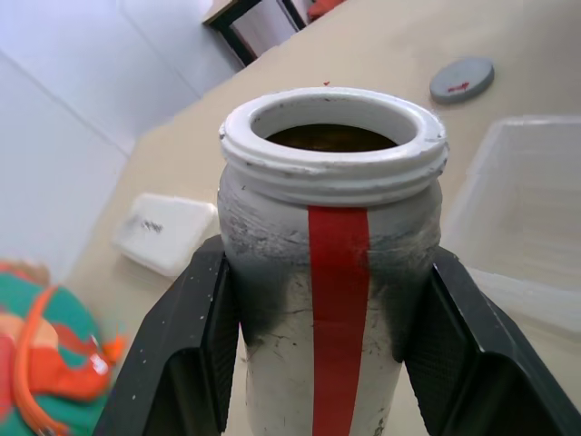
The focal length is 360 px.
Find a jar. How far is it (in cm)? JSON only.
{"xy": [331, 233], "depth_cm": 5.8}
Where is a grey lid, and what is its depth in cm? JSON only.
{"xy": [467, 77], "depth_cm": 32.1}
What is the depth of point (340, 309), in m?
0.06
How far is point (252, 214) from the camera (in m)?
0.06
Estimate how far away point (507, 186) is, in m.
0.22
